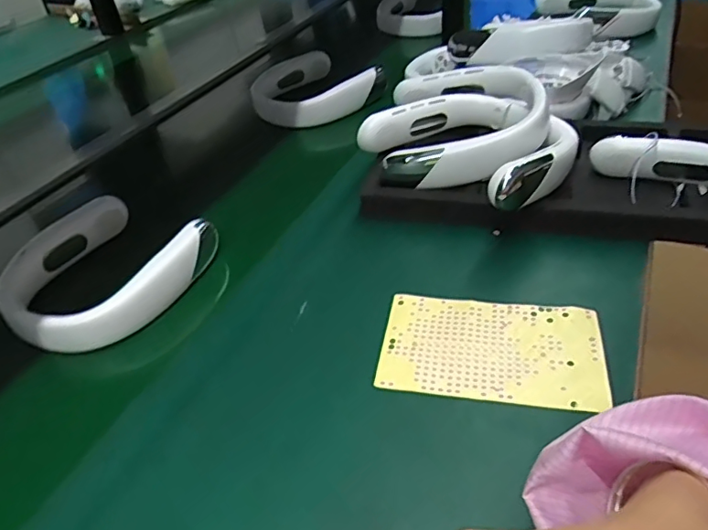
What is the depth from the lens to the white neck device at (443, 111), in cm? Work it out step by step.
Edges: (357, 145), (549, 110)
Real size parallel to the image plane: about 23.0 cm
Apparent size = sqrt((549 - 357)^2 + (145 - 110)^2) = 195 px
Focal length: about 550 px
Depth = focal length * real size / apparent size = 550 * 23.0 / 195 = 64.9 cm
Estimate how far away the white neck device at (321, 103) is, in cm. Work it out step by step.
Edges: (255, 112), (381, 68)
Real size parallel to the image plane: about 22.3 cm
Apparent size = sqrt((381 - 255)^2 + (112 - 68)^2) = 133 px
Depth = focal length * real size / apparent size = 550 * 22.3 / 133 = 92.2 cm
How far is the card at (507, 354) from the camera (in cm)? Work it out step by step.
Edges: (383, 339), (606, 361)
Real size parallel to the image plane: about 19.4 cm
Apparent size = sqrt((606 - 383)^2 + (361 - 339)^2) = 224 px
Depth = focal length * real size / apparent size = 550 * 19.4 / 224 = 47.6 cm
